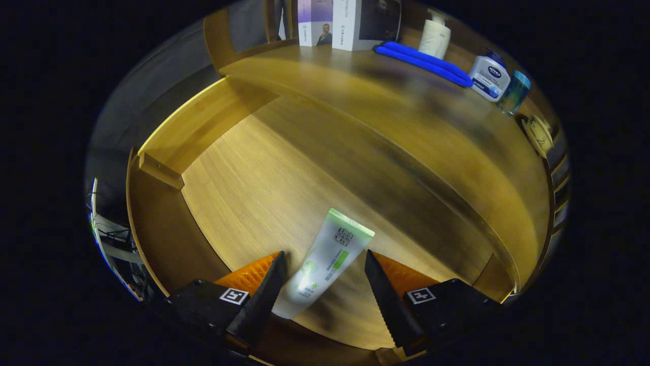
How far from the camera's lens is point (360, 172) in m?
0.19

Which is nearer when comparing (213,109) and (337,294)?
(337,294)

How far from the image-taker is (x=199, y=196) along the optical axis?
0.17 m

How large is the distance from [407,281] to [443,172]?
0.08m

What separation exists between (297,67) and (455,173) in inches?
6.47

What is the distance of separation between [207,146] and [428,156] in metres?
0.27

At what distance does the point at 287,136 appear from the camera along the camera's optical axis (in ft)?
0.67

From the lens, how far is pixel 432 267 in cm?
14.5

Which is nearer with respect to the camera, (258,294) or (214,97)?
(258,294)

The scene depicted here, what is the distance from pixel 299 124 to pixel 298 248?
0.18 meters

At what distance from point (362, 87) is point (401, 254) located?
0.18 meters

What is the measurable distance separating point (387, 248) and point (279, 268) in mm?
108

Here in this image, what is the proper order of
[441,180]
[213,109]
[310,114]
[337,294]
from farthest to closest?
[310,114] → [213,109] → [337,294] → [441,180]

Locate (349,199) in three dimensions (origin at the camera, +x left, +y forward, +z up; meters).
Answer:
(-0.021, 0.179, -0.012)

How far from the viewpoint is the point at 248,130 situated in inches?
8.14

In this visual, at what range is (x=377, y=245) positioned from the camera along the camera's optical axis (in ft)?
0.51

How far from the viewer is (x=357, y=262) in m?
0.15

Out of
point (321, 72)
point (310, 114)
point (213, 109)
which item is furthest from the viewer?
point (310, 114)

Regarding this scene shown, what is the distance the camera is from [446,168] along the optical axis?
69 millimetres

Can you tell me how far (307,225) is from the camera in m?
0.17

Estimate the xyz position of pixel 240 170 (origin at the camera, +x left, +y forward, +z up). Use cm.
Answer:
(10.9, 18.4, 2.8)

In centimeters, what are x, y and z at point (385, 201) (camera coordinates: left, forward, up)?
(-6.2, 17.7, -1.4)

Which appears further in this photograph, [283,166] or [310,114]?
[310,114]
